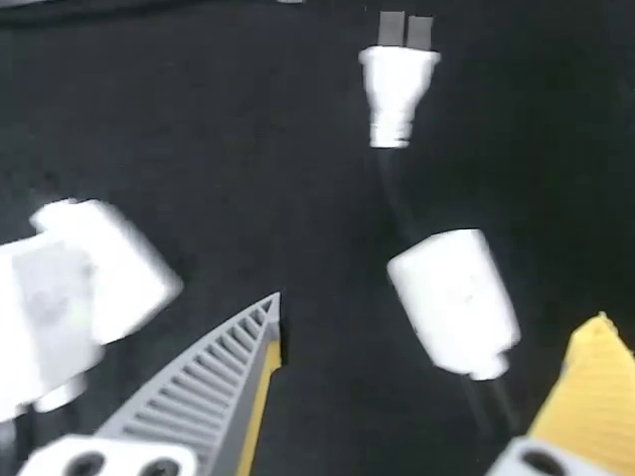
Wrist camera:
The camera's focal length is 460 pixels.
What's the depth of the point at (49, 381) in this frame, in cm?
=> The point at (49, 381) sits about 16 cm away.
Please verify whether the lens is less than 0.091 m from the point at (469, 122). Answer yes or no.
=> No
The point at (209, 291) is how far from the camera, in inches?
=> The point at (209, 291) sits about 7 in away.
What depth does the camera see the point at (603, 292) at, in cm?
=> It's 20 cm away.
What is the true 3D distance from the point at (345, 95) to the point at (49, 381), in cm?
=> Approximately 16 cm.
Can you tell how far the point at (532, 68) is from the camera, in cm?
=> About 19 cm.
